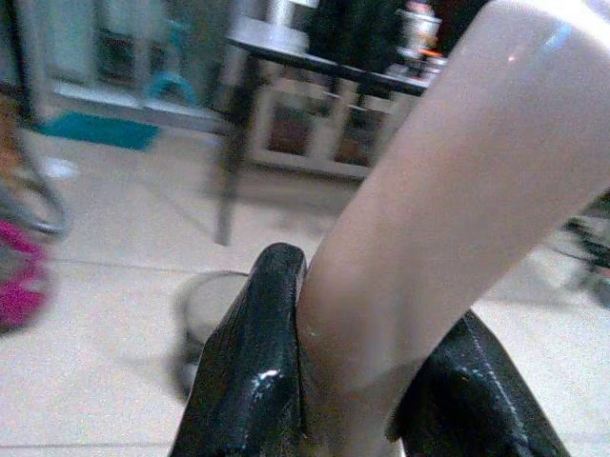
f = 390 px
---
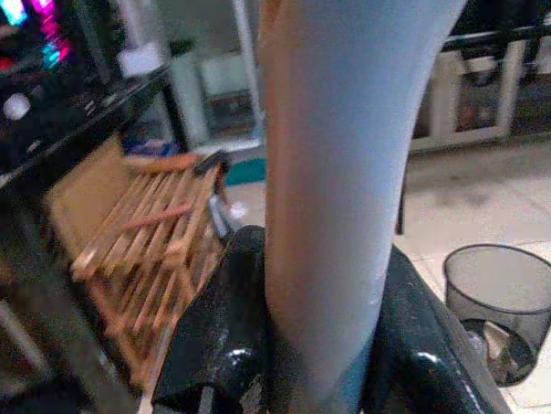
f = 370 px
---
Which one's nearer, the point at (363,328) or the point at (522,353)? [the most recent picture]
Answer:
The point at (363,328)
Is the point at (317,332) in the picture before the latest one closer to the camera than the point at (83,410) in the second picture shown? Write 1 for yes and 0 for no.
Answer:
1
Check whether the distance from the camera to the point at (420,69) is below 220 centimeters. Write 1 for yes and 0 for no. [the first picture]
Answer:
1
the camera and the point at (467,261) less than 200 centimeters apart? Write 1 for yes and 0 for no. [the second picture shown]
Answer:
1
